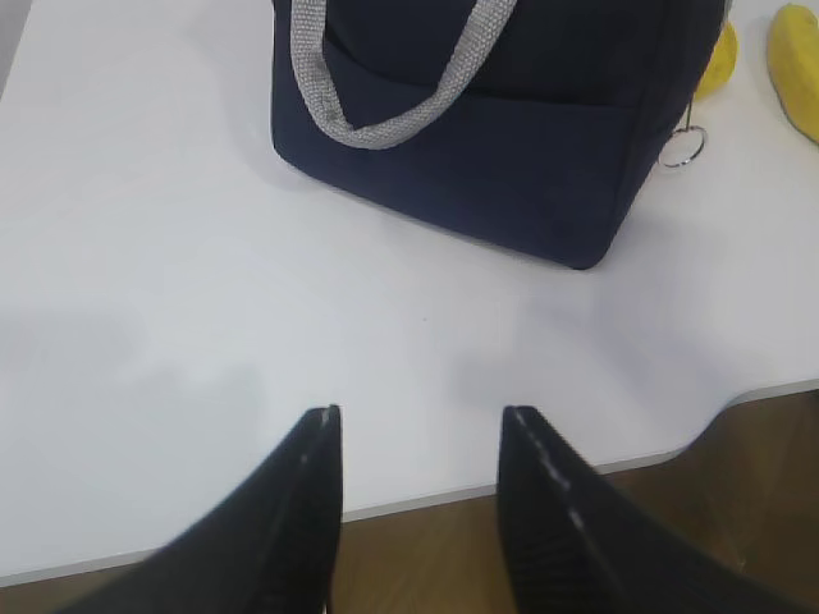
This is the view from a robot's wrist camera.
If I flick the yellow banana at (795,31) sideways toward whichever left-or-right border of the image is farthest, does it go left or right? Left
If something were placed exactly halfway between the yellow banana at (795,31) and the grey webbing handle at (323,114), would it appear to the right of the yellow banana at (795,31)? No
